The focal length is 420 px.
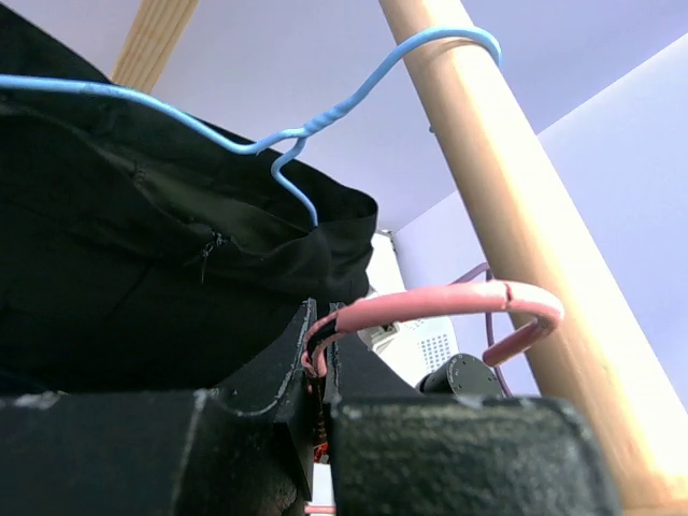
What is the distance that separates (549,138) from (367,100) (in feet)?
1.486

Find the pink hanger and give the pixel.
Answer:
[452,299]

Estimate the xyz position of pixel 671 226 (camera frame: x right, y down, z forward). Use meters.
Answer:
(0.595, -0.066, 0.754)

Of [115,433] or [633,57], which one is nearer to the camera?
[115,433]

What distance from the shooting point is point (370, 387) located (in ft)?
0.253

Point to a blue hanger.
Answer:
(323, 116)

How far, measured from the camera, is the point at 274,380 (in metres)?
0.082

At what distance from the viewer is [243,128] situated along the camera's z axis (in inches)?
30.03

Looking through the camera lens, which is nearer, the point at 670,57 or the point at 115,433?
the point at 115,433

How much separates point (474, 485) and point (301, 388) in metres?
0.056

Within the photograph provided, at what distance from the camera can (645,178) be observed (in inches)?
31.27

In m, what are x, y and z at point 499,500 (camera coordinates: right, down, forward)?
(0.011, 0.017, 0.029)

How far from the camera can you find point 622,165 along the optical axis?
0.824m

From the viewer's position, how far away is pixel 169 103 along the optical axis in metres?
0.683

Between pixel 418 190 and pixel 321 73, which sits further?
pixel 418 190

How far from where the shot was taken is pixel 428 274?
110.4 cm

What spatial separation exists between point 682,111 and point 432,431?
1.010m

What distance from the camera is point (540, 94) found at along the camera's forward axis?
843 mm

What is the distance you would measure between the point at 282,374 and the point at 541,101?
954 millimetres
